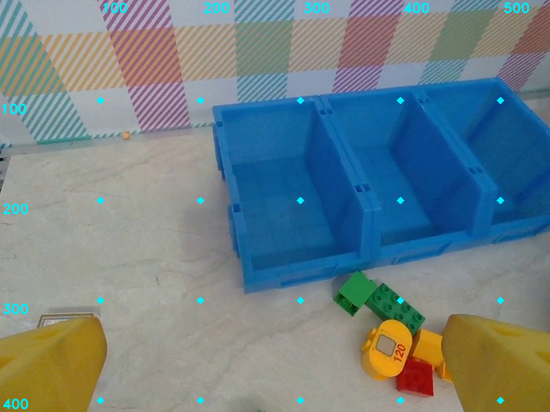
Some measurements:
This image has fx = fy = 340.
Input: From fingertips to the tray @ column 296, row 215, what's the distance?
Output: 40.4 centimetres
